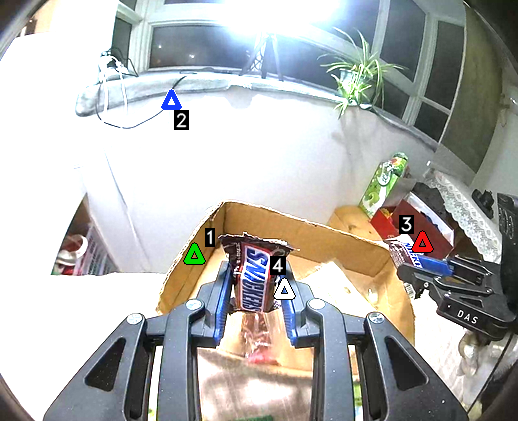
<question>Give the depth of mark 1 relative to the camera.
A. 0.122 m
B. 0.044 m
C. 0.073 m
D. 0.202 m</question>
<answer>D</answer>
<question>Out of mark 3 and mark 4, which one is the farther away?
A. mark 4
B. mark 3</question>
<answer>B</answer>
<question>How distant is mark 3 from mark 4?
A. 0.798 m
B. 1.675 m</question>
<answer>A</answer>
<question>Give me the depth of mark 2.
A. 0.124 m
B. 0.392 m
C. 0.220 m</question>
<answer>B</answer>
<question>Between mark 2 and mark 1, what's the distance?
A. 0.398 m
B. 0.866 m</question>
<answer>A</answer>
